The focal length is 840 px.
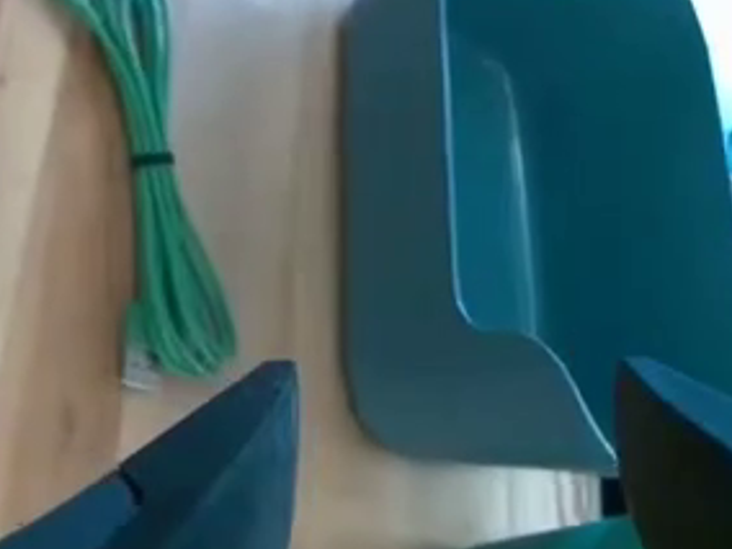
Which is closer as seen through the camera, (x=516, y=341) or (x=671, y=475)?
(x=671, y=475)

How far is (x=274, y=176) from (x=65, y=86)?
9.6cm

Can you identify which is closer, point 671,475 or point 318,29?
point 671,475

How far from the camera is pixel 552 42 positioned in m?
0.497

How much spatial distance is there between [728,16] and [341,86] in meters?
3.956

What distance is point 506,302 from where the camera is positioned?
0.463m

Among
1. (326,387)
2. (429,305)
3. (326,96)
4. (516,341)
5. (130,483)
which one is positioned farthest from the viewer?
(326,96)

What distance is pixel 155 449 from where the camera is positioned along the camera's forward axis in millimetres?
79

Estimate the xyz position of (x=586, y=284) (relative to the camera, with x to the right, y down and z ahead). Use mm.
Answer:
(125, 6, 470)

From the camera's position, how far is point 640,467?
9.6 cm

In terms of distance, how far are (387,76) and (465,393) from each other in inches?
5.77

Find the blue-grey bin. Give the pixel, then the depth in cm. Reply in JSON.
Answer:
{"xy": [542, 171], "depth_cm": 50.3}

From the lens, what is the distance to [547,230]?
1.616 ft

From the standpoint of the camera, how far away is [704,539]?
0.269 feet

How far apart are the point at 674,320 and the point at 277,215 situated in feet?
0.714

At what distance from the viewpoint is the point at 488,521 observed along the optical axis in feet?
1.356

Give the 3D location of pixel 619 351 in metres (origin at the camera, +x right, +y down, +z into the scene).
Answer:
(0.136, 0.041, 0.444)

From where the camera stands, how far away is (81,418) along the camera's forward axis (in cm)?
27.3
